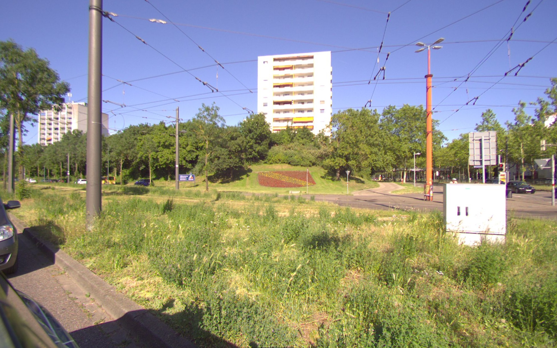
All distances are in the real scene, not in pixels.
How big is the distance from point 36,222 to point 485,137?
35315mm

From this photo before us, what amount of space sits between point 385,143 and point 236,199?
60062 millimetres

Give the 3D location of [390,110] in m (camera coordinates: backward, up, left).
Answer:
(-73.69, 15.42, -29.69)

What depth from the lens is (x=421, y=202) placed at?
22699 mm

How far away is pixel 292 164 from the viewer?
175 feet

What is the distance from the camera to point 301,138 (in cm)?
6208

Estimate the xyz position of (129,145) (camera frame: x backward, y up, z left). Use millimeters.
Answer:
(-38128, 3485, 19072)

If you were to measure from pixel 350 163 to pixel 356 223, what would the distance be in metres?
37.2

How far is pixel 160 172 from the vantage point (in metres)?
62.8

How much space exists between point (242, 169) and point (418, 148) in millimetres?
41813

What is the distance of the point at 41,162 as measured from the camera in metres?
65.0

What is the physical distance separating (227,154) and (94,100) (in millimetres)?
36916

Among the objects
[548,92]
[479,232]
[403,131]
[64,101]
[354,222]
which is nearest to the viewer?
[479,232]

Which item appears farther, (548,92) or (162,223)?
(548,92)

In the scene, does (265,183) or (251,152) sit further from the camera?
(251,152)

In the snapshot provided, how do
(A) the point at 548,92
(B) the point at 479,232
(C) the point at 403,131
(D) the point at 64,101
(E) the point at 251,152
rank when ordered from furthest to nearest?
1. (C) the point at 403,131
2. (E) the point at 251,152
3. (A) the point at 548,92
4. (D) the point at 64,101
5. (B) the point at 479,232

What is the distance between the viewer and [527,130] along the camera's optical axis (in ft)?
141

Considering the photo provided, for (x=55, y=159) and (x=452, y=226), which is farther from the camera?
(x=55, y=159)

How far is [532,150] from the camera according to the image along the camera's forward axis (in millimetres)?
62669

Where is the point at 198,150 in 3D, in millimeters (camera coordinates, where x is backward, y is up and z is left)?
(-56857, 4214, 14806)

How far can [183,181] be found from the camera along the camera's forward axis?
45.3m

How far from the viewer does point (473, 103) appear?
14683mm

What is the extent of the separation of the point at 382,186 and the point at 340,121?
17689mm
